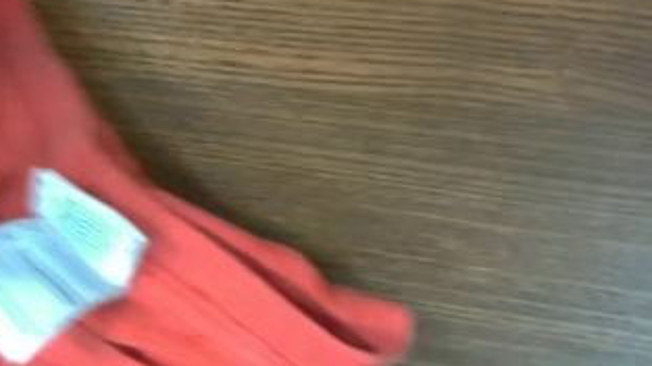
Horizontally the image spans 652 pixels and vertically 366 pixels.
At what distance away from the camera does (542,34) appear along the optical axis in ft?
0.780

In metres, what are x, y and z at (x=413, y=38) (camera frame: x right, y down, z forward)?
(0.028, -0.049, 0.233)

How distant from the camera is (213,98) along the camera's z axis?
0.734 feet

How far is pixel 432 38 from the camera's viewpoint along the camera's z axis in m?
0.234

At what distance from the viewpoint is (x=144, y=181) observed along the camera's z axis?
0.215m

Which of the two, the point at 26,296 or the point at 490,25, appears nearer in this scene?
the point at 26,296

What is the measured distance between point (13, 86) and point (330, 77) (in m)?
0.106

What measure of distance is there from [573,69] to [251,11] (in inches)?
4.31

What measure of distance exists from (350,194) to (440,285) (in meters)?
0.041

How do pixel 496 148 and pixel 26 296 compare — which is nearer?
pixel 26 296

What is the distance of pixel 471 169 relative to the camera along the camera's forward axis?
23.1 centimetres

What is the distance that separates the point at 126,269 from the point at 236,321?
0.126 ft

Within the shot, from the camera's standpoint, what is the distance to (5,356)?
203 millimetres

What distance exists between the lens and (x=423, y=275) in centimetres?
22.6

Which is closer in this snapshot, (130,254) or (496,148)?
(130,254)

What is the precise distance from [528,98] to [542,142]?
1.5cm

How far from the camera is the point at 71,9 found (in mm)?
221

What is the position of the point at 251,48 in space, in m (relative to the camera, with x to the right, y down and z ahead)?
(-0.026, -0.045, 0.227)

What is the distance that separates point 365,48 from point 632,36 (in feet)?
0.292

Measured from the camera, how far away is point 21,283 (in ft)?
0.661

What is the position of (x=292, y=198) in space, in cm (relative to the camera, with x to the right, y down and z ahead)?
(-1.2, 0.5, 22.4)
